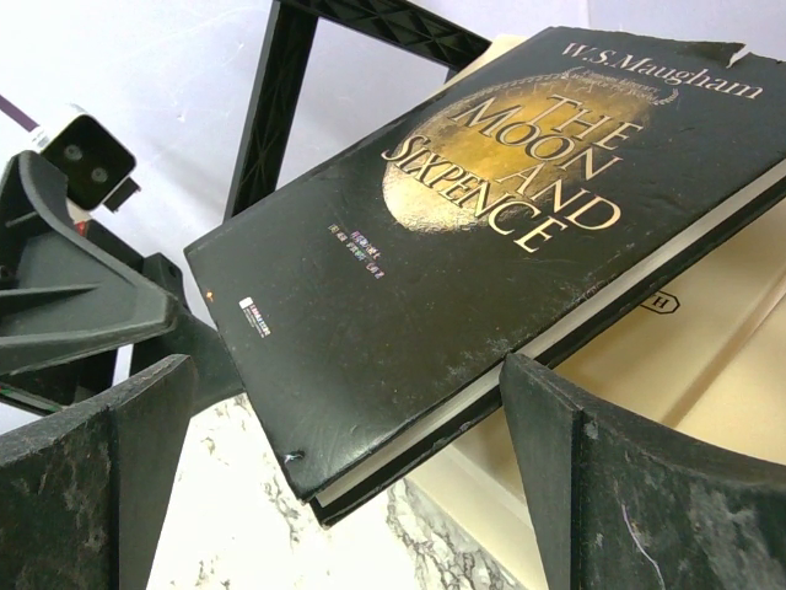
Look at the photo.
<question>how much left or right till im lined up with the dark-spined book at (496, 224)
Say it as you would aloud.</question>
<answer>Right by five centimetres</answer>
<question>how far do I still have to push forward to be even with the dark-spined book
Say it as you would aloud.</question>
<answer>Five centimetres</answer>
